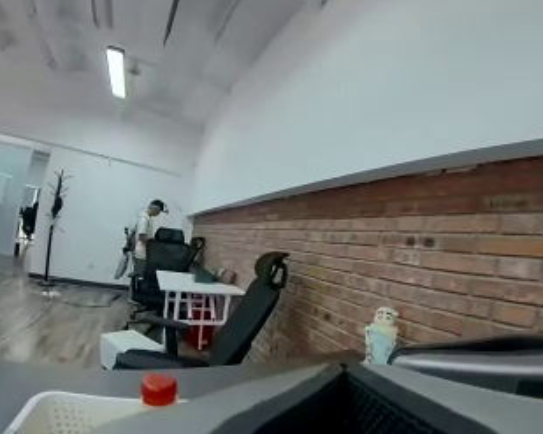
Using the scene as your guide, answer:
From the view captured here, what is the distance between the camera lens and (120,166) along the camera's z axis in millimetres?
4479

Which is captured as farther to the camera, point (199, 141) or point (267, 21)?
point (199, 141)

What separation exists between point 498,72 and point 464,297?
63.0cm

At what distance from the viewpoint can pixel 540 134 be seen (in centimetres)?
37.9

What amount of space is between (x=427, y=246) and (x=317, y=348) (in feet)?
2.36

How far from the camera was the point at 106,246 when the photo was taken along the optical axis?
430.3cm

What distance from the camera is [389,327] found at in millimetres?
697

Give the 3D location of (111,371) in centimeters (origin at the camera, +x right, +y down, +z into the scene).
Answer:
(-42.8, 38.1, 60.0)

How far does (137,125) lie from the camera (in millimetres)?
4622

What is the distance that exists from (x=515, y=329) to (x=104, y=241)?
5.14m

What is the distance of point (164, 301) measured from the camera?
2690mm

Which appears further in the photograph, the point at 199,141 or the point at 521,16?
the point at 199,141

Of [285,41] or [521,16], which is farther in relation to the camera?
[285,41]

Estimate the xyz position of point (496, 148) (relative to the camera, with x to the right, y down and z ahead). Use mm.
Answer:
(529, -179, 486)

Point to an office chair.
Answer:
(243,311)

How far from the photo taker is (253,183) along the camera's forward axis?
1.87 meters

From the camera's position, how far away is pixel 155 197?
15.476ft

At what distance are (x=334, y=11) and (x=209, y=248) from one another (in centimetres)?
274.8
